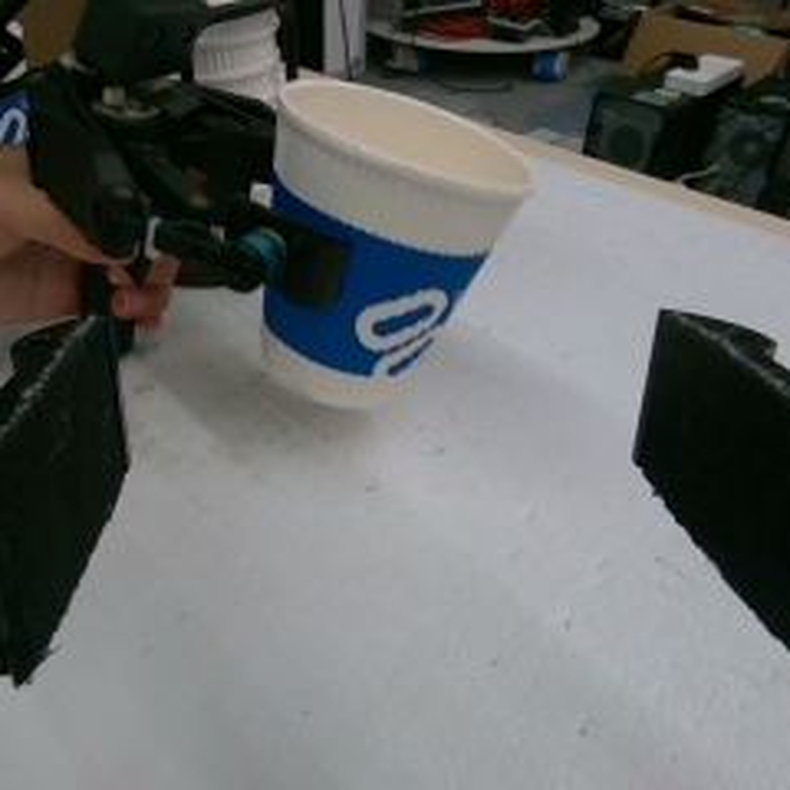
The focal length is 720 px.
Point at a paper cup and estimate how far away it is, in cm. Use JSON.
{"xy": [396, 176], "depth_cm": 19.5}
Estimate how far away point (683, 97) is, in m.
1.539
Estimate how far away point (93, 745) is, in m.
0.189
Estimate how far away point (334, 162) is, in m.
0.200
